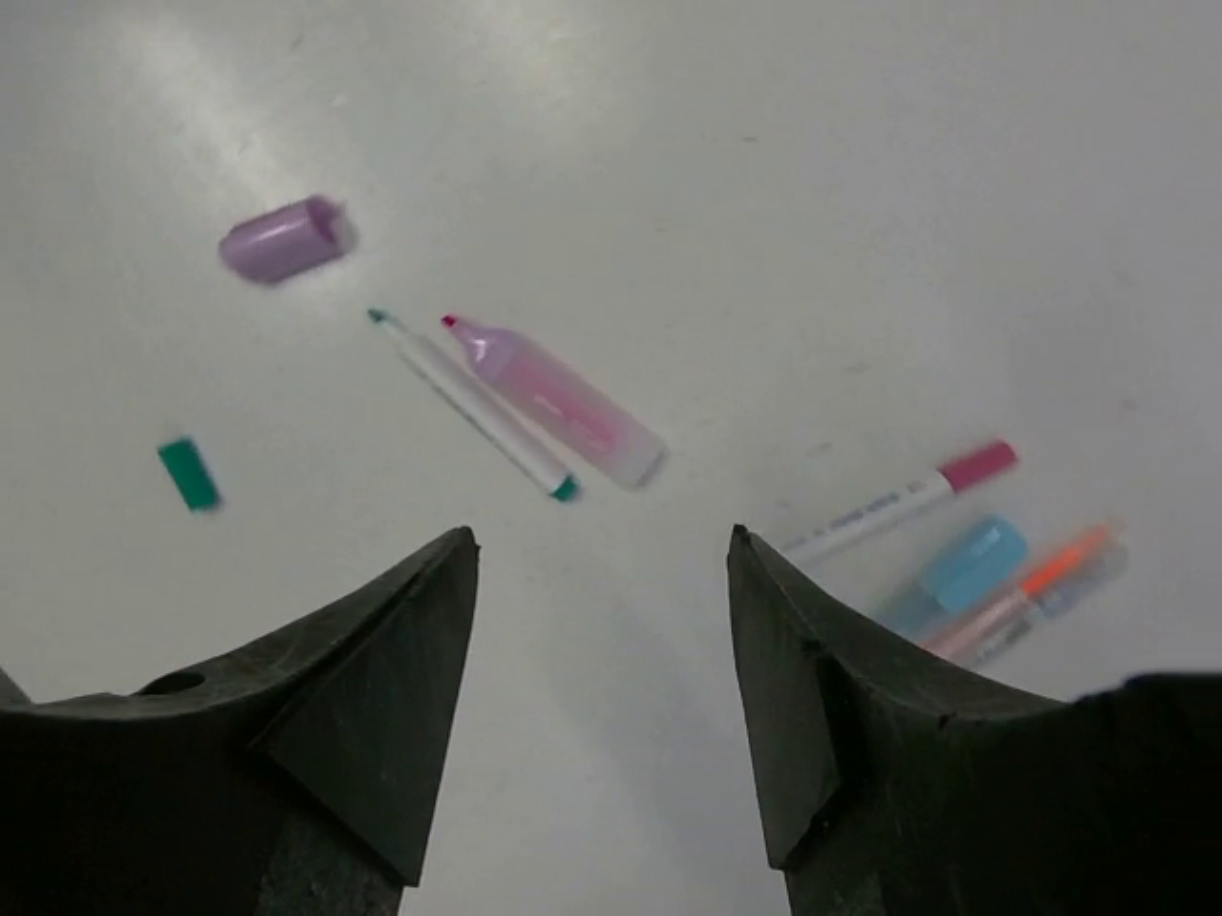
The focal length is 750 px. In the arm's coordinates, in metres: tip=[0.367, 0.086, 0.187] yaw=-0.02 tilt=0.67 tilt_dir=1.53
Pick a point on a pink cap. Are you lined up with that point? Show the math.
Pink cap: pixel (986, 462)
Going straight down, the gripper lands at: (611, 414)
Offset right in the picture ~ 0.161 m
Offset up in the picture ~ -0.021 m
Picture right, in the arm's axes = (cos(yaw), sin(yaw)) = (cos(-0.02), sin(-0.02)) = (1.000, -0.020)
Picture up, in the arm's axes = (-sin(yaw), cos(yaw)) = (0.020, 1.000)
Move = offset right * picture right + offset up * picture up = 0.161 * (1.000, -0.020) + (-0.021) * (0.020, 1.000) = (0.161, -0.024) m
Target = tip + move = (0.367, 0.086) + (0.161, -0.024) = (0.528, 0.062) m
Length of the move = sqrt(0.161**2 + (-0.024)**2) = 0.163 m
Lined up (within 0.02 m)? 0.163 >= 0.02, so no
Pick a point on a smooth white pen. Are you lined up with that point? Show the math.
Smooth white pen: pixel (422, 353)
Going straight down, the gripper lands at: (611, 414)
Offset right in the picture ~ -0.079 m
Offset up in the picture ~ 0.025 m
Picture right, in the arm's axes = (cos(yaw), sin(yaw)) = (cos(-0.02), sin(-0.02)) = (1.000, -0.020)
Picture up, in the arm's axes = (-sin(yaw), cos(yaw)) = (0.020, 1.000)
Move = offset right * picture right + offset up * picture up = -0.079 * (1.000, -0.020) + 0.025 * (0.020, 1.000) = (-0.079, 0.027) m
Target = tip + move = (0.367, 0.086) + (-0.079, 0.027) = (0.288, 0.113) m
Length of the move = sqrt((-0.079)**2 + 0.027**2) = 0.083 m
Lined up (within 0.02 m)? 0.083 >= 0.02, so no
